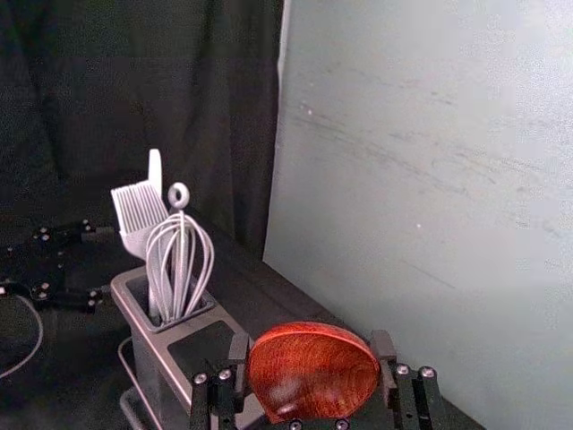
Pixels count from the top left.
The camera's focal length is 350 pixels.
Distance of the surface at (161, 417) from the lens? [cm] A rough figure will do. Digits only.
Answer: 30
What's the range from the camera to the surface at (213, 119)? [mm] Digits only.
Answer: 836
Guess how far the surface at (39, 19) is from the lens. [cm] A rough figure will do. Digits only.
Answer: 59
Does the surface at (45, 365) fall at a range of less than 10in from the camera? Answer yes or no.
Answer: No.
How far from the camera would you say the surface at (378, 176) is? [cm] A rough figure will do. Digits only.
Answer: 73
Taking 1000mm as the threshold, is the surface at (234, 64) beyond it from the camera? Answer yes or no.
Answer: No.
